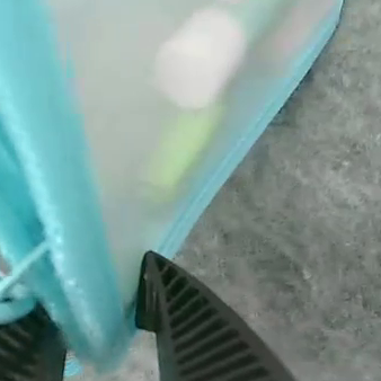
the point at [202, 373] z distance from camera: 0.091 meters
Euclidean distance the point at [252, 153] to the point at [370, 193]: 0.056 meters
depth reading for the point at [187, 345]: 0.098 meters
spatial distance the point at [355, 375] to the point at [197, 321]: 0.145 meters
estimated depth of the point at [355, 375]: 0.222 meters
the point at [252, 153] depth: 0.231 meters
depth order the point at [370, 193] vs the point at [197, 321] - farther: the point at [370, 193]
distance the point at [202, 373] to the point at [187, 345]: 0.008 meters
